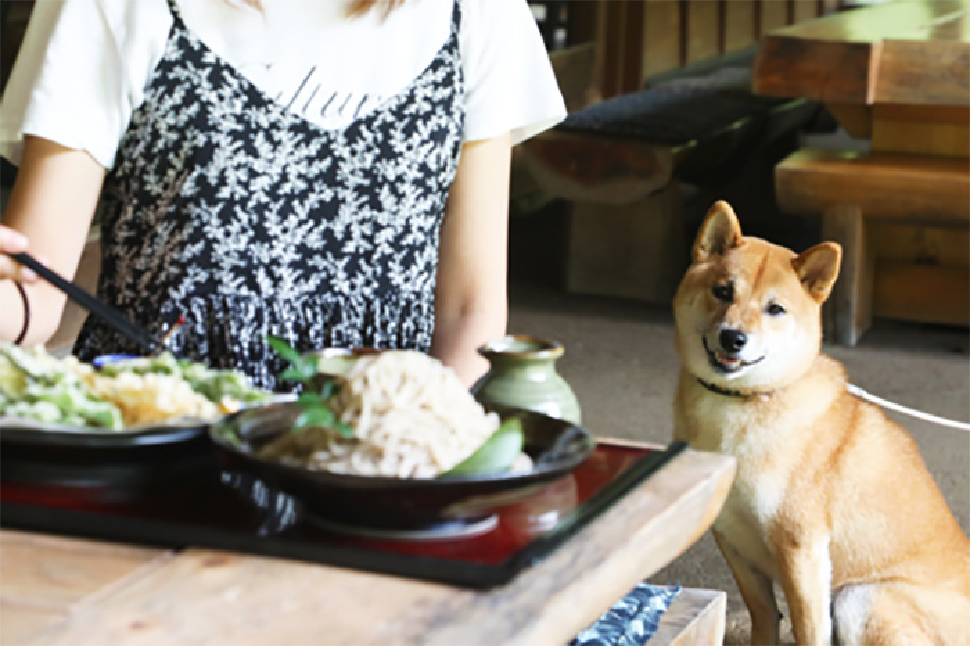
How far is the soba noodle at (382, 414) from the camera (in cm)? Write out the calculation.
Edges: (266, 445), (483, 444)
Physical size ≈ 12.9 cm
Apparent size = √((483 - 266)² + (445 - 444)²) = 217 px
Focal length ≈ 2470 px
Depth = focal length · physical size / apparent size = 2470 · 12.9 / 217 = 146.8 cm
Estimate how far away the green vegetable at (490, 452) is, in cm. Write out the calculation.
Edges: (443, 478), (513, 417)
Physical size ≈ 5.5 cm
Apparent size = √((513 - 443)² + (478 - 417)²) = 93 px
Depth = focal length · physical size / apparent size = 2470 · 5.5 / 93 = 146.1 cm
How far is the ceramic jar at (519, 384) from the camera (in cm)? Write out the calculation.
Edges: (471, 388), (581, 415)
Physical size ≈ 7.3 cm
Apparent size = √((581 - 471)² + (415 - 388)²) = 113 px
Depth = focal length · physical size / apparent size = 2470 · 7.3 / 113 = 159.6 cm
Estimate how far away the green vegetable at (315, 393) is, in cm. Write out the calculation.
Edges: (268, 337), (352, 437)
Physical size ≈ 7.9 cm
Apparent size = √((352 - 268)² + (437 - 337)²) = 131 px
Depth = focal length · physical size / apparent size = 2470 · 7.9 / 131 = 149.0 cm
